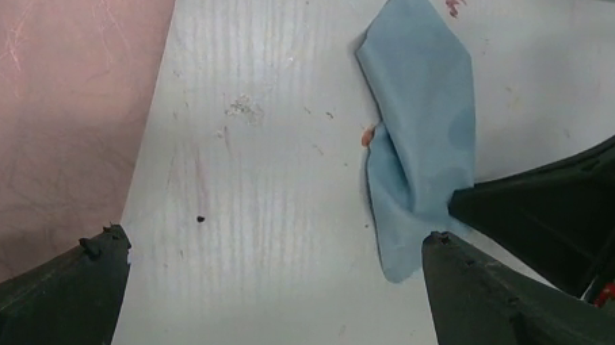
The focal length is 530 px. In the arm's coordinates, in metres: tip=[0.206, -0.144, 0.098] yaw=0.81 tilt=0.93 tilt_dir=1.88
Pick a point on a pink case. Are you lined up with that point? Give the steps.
Pink case: at (35, 127)
Where the gripper would land, going straight down: (174, 204)
Error right in the picture ≈ -0.055 m
Error up in the picture ≈ 0.033 m
Picture right, in the arm's axes = (cos(yaw), sin(yaw)) = (cos(0.81), sin(0.81)) = (0.689, 0.724)
Picture up, in the arm's axes = (-sin(yaw), cos(yaw)) = (-0.724, 0.689)
Move = error right × picture right + error up × picture up = -0.055 × (0.689, 0.724) + 0.033 × (-0.724, 0.689) = (-0.062, -0.017) m
New position = tip + move = (0.206, -0.144) + (-0.062, -0.017) = (0.144, -0.161) m
Distance to move = √((-0.062)² + (-0.017)²) = 0.064 m
Lined up (within 0.02 m)? 0.064 ≥ 0.02, so no
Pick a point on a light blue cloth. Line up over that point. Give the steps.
Light blue cloth: at (415, 64)
Where the gripper would land, going straight down: (174, 204)
Error right in the picture ≈ 0.129 m
Error up in the picture ≈ 0.065 m
Picture right, in the arm's axes = (cos(yaw), sin(yaw)) = (cos(0.81), sin(0.81)) = (0.689, 0.724)
Picture up, in the arm's axes = (-sin(yaw), cos(yaw)) = (-0.724, 0.689)
Move = error right × picture right + error up × picture up = 0.129 × (0.689, 0.724) + 0.065 × (-0.724, 0.689) = (0.042, 0.138) m
New position = tip + move = (0.206, -0.144) + (0.042, 0.138) = (0.248, -0.006) m
Distance to move = √(0.042² + 0.138²) = 0.144 m
Lined up already (within 0.02 m)? 0.144 ≥ 0.02, so no
